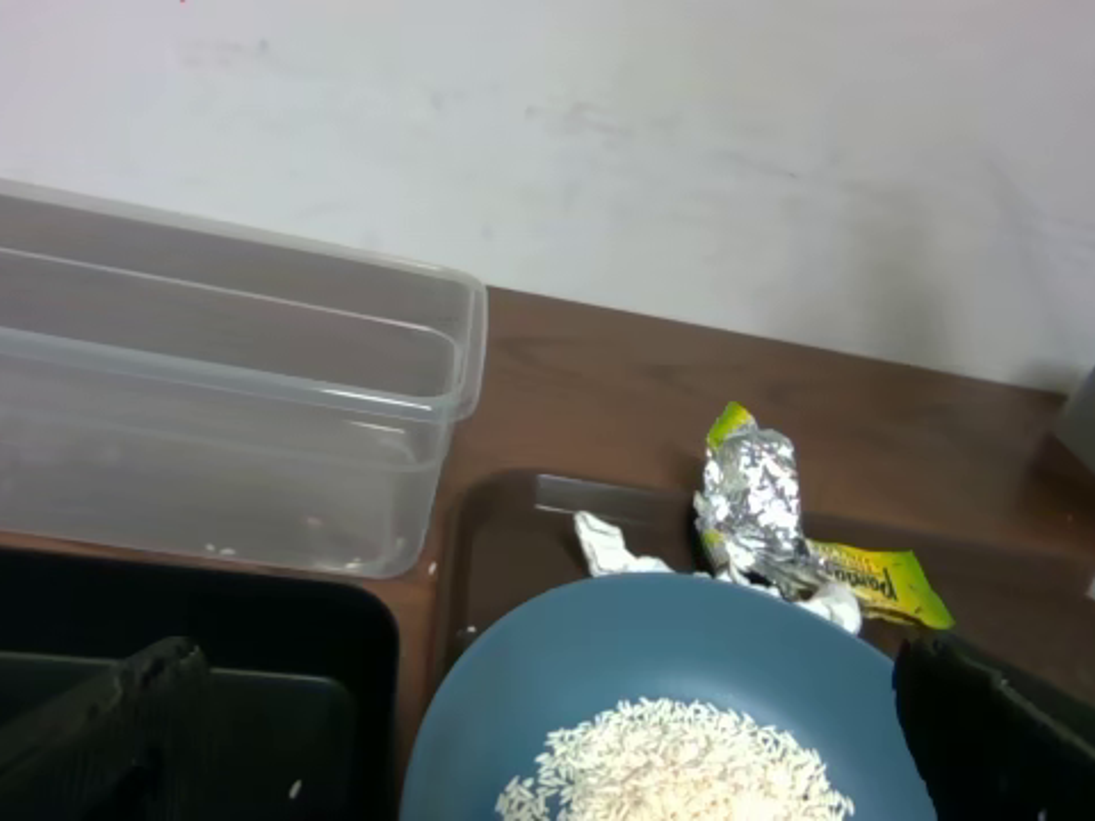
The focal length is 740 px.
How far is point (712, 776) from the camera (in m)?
0.27
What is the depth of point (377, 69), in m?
0.53
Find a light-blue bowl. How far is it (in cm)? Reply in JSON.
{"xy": [628, 637], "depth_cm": 28.6}
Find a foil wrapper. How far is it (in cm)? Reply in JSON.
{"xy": [751, 514], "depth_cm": 36.4}
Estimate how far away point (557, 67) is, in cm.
53.2
